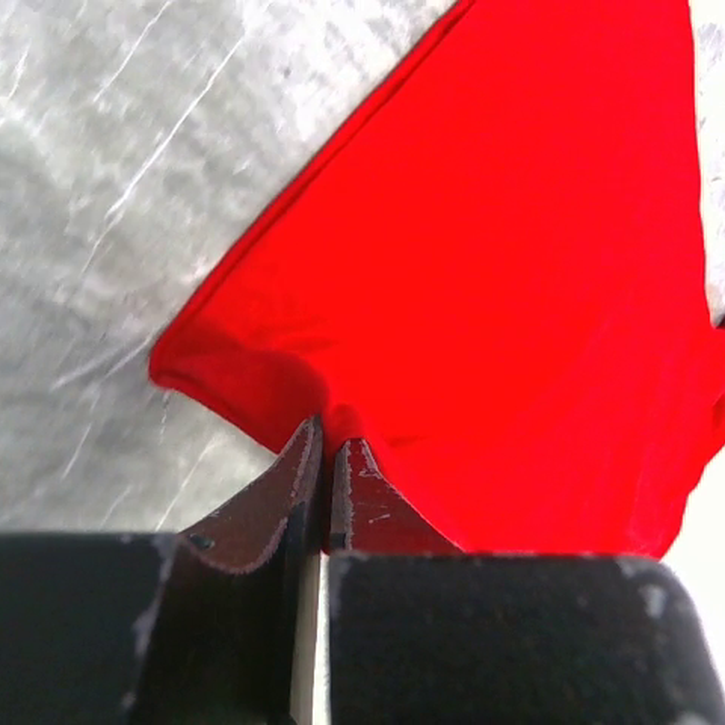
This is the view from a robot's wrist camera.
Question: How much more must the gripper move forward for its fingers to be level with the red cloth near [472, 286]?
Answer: The red cloth near [472, 286]: 5.7 inches.

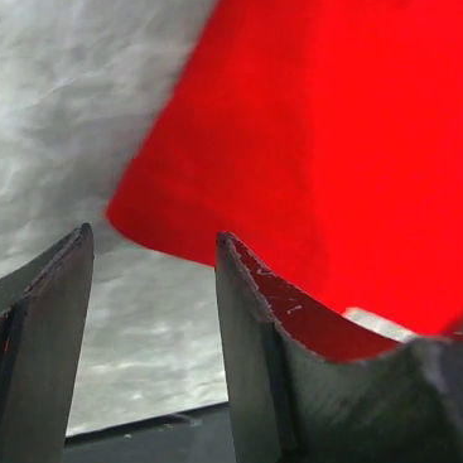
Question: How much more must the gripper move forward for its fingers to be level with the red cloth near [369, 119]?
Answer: The red cloth near [369, 119]: 2.1 inches.

